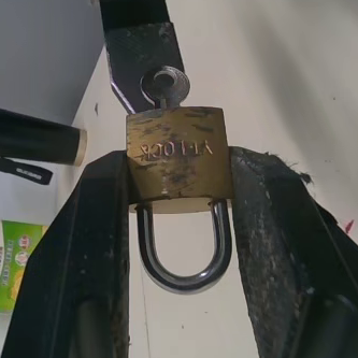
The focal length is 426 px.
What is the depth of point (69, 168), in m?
0.666
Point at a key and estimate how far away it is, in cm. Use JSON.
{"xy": [166, 89], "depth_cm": 12.0}
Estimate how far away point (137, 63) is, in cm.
12.7
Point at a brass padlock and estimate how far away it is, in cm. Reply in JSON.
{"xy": [176, 157], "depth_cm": 9.4}
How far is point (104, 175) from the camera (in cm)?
8.2
